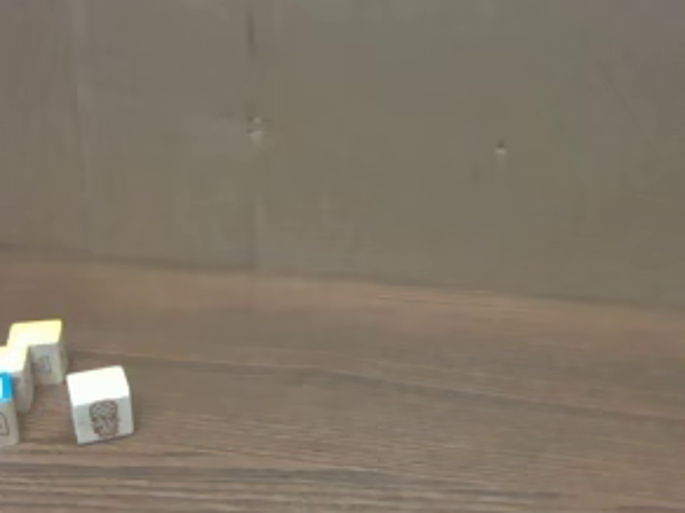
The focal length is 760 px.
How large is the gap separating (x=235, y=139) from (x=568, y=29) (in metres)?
0.266

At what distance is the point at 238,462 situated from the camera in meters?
0.411

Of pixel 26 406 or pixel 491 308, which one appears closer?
pixel 26 406

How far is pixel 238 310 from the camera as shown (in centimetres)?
58.7

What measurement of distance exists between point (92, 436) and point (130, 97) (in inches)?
11.97

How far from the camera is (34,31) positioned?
616mm

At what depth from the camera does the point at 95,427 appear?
421 millimetres

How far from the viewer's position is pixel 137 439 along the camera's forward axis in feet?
1.404

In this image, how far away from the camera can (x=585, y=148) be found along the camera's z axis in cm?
57.9

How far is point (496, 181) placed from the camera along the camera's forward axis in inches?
23.58

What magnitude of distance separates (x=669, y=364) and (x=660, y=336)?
0.043 m

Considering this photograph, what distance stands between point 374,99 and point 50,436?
334 millimetres

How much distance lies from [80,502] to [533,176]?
399 millimetres

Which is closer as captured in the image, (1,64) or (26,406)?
(26,406)

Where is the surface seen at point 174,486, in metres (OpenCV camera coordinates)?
(-0.087, 0.120, 0.391)

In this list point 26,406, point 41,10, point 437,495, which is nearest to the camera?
point 437,495

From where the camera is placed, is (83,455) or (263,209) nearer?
(83,455)

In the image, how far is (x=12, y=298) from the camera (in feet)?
1.952

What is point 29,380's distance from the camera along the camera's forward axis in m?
0.451

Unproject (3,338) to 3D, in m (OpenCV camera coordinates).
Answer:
(-0.235, 0.058, 0.533)

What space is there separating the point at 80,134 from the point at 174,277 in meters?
0.140

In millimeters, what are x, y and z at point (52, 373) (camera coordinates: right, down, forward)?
(-180, 73, 475)

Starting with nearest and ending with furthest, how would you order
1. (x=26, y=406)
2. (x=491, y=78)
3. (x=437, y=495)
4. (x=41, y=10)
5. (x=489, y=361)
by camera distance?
(x=437, y=495) → (x=26, y=406) → (x=489, y=361) → (x=491, y=78) → (x=41, y=10)
